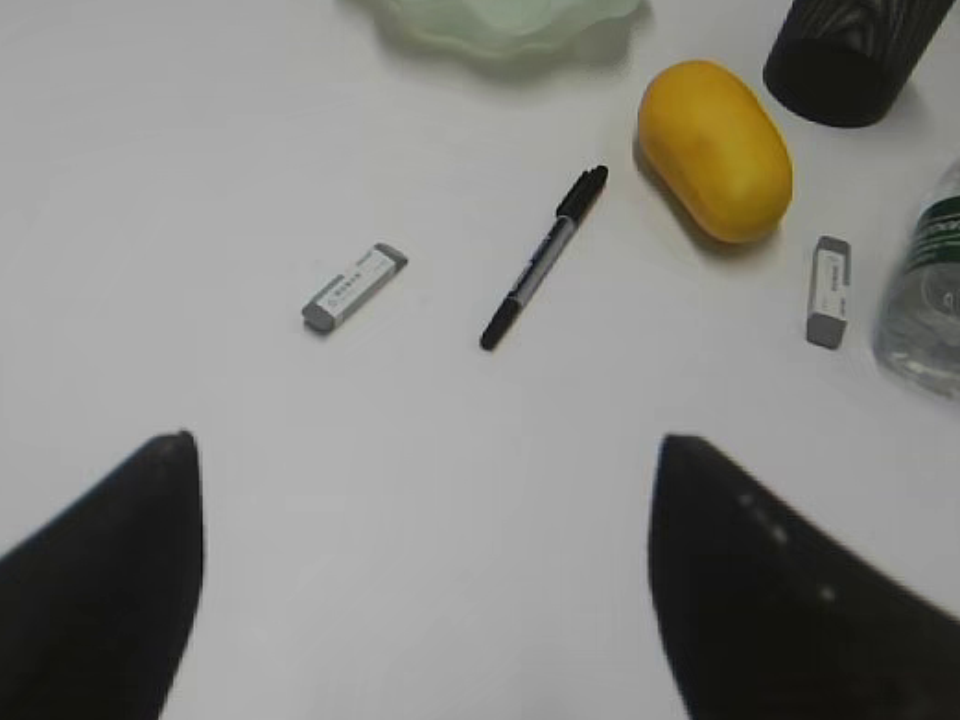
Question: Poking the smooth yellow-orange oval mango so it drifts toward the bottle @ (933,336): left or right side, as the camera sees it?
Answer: left

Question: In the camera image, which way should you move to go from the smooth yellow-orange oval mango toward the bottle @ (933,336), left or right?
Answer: right

